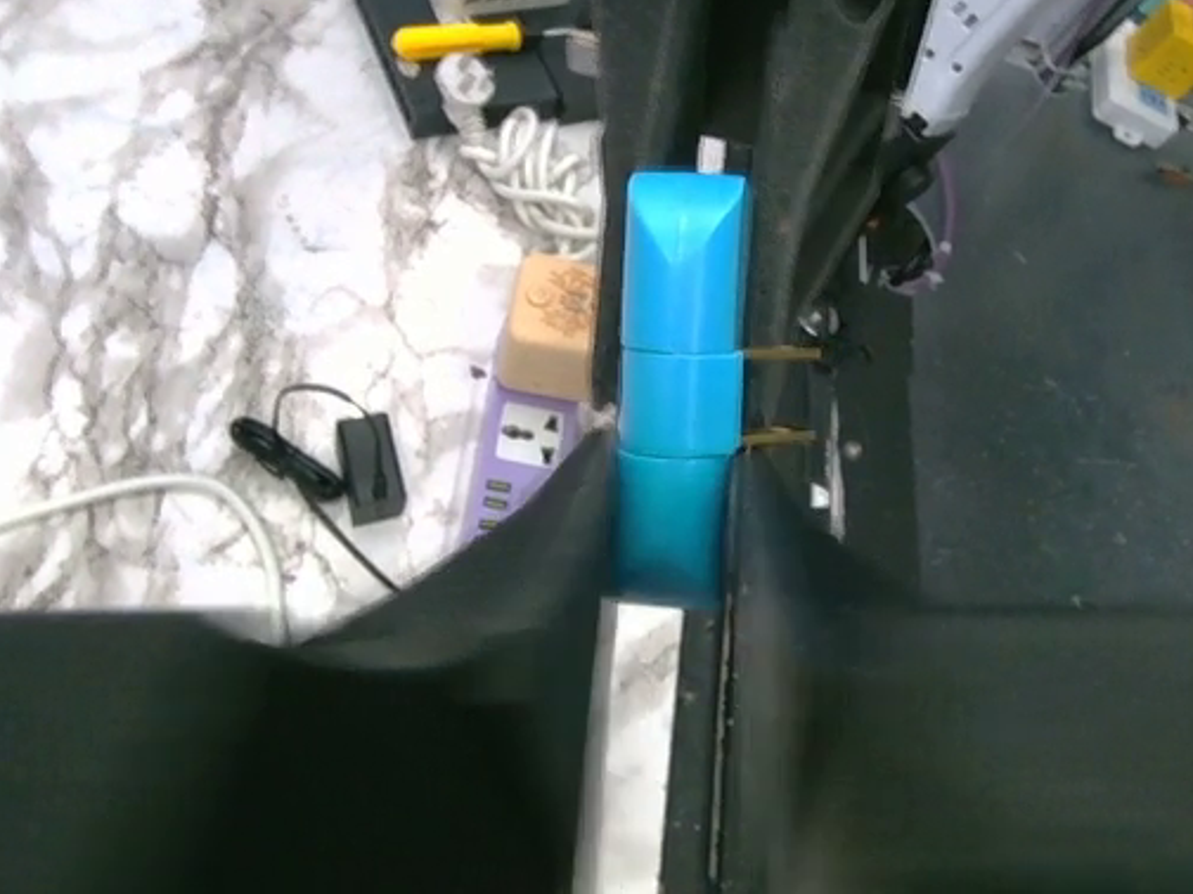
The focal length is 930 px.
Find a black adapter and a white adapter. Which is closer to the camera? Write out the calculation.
Black adapter: at (365, 438), depth ≈ 47.1 cm
White adapter: at (1137, 112), depth ≈ 88.3 cm
Compare the depths: 47.1 < 88.3
Closer: black adapter
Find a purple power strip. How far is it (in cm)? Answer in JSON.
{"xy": [529, 433], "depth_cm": 51.1}
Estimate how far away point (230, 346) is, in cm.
50.1
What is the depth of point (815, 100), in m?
0.158
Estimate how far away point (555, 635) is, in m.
0.079
